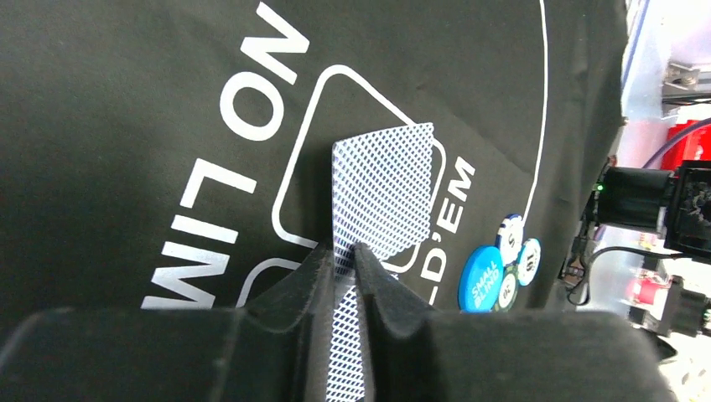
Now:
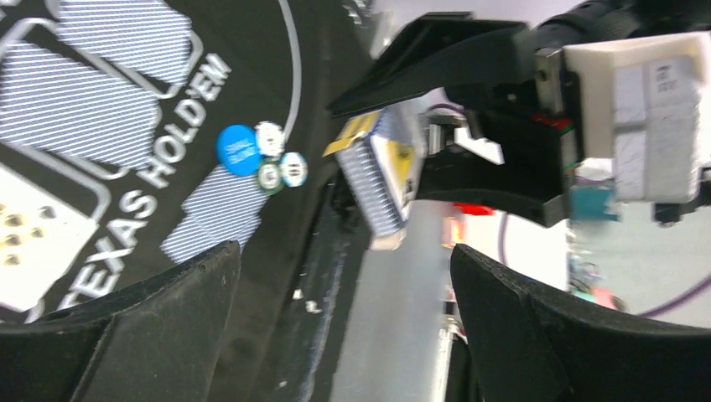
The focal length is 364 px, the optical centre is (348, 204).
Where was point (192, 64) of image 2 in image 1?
[438, 191]
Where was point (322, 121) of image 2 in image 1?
[563, 169]
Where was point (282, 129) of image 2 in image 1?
[524, 213]
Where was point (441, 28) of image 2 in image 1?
moved
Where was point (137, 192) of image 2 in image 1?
out of view
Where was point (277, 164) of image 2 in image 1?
[515, 267]
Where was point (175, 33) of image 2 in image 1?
[420, 154]
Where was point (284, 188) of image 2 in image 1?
[519, 290]
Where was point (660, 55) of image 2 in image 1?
out of view
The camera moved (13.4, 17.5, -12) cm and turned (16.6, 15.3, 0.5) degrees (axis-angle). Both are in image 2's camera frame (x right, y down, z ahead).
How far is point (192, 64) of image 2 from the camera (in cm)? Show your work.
Same point in image 1: (438, 191)
Lens distortion: small
Corrected for the turn = (438, 191) rotated by (-16.6, -15.3, -0.5) degrees = (340, 298)
Parallax in y = 298 - 64 = 234 px
Pixels from centre = 298 - 204 = 94 px
Depth = (focal length · move down - pixels from centre · move ahead) / parallax = (364 · 17.5 - 94 · (-12)) / 234 = (6370 - (-1128)) / 234 = 7498 / 234 = 32.0 cm
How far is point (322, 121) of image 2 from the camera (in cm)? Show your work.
Same point in image 1: (563, 169)
Lens distortion: small
Corrected for the turn = (563, 169) rotated by (-16.6, -15.3, -0.5) degrees = (449, 273)
Parallax in y = 273 - 121 = 152 px
Pixels from centre = 273 - 204 = 69 px
Depth = (focal length · move down - pixels from centre · move ahead) / parallax = (364 · 17.5 - 69 · (-12)) / 152 = (6370 - (-828)) / 152 = 7198 / 152 = 47.4 cm
